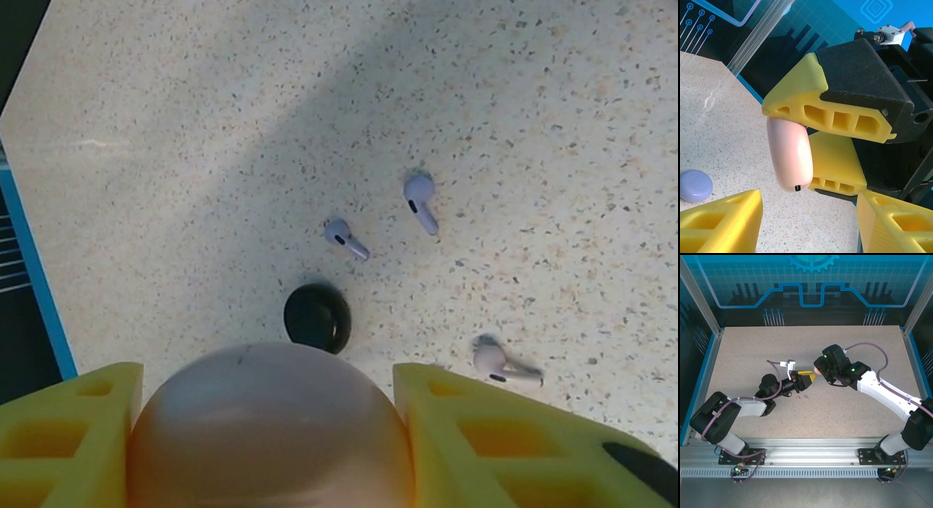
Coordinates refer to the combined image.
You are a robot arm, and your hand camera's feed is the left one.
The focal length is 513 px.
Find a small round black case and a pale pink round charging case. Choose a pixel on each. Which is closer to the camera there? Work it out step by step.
Small round black case: at (316, 316), depth: about 32.8 cm
Pale pink round charging case: at (269, 426), depth: about 7.6 cm
Comparison: 7.6 < 32.8
Answer: pale pink round charging case
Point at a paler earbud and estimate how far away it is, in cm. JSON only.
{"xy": [502, 362], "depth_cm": 26.0}
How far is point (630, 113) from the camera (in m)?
0.215
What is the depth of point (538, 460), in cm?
6.0
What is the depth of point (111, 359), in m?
0.571
